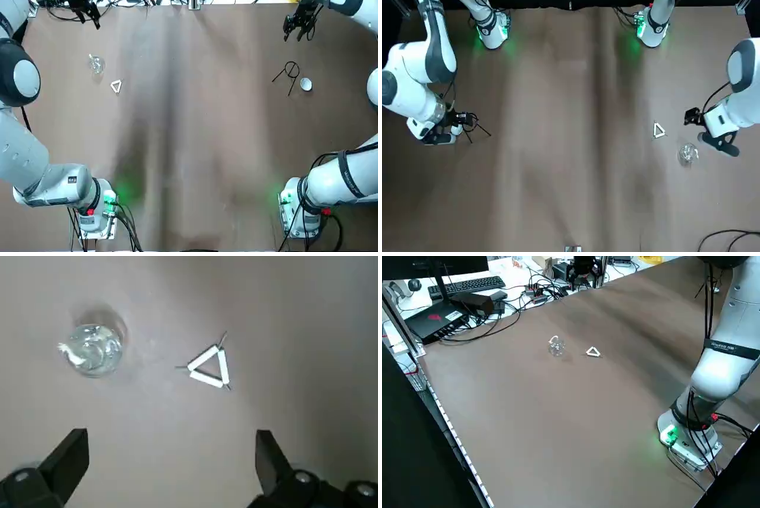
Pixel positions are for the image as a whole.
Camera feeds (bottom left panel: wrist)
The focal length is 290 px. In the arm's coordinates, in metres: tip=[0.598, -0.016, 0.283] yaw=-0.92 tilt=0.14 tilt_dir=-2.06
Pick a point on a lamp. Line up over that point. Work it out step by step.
Lamp: at (92, 350)
Spot straight below the gripper: (174, 327)
Offset right in the image: about -0.109 m
Offset up in the image: about -0.018 m
Image right, in the arm's axes = (cos(yaw), sin(yaw)) = (cos(-0.92), sin(-0.92)) = (0.606, -0.796)
Image up, in the arm's axes = (-sin(yaw), cos(yaw)) = (0.796, 0.606)
Move = offset right * image right + offset up * image up = -0.109 * (0.606, -0.796) + (-0.018) * (0.796, 0.606) = (-0.080, 0.076) m
New position = tip + move = (0.598, -0.016) + (-0.080, 0.076) = (0.518, 0.060) m
Length of the move = sqrt((-0.080)^2 + 0.076^2) = 0.110 m
Lined up to begin with (within 0.02 m)? 0.110 >= 0.02, so no
